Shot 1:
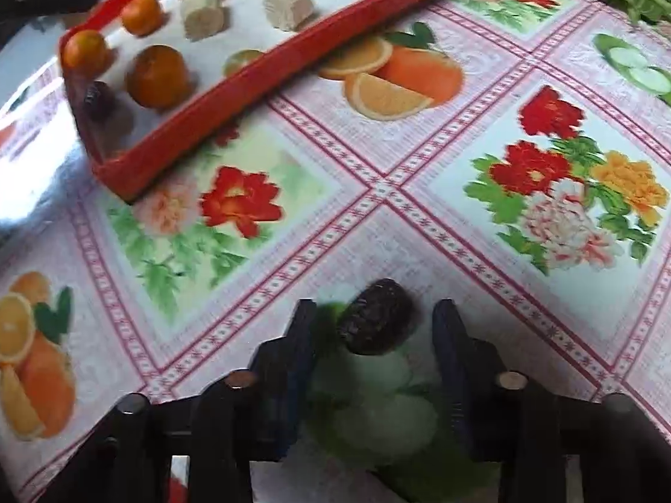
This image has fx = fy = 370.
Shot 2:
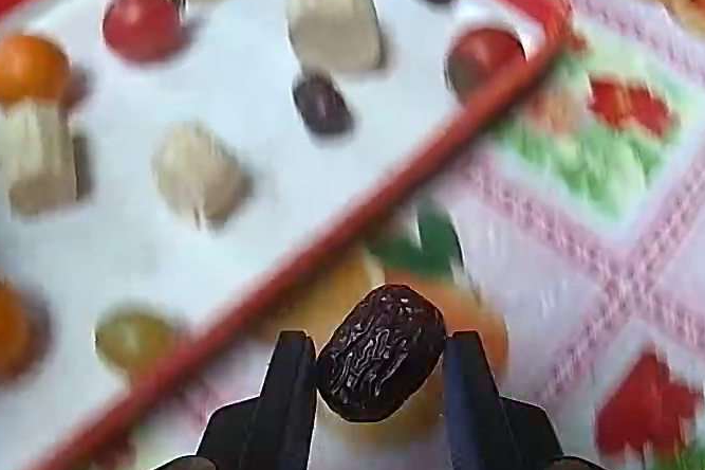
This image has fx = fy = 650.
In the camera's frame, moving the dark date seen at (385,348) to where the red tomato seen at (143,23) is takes 9.3 cm left, 9.3 cm up and 13.1 cm forward.
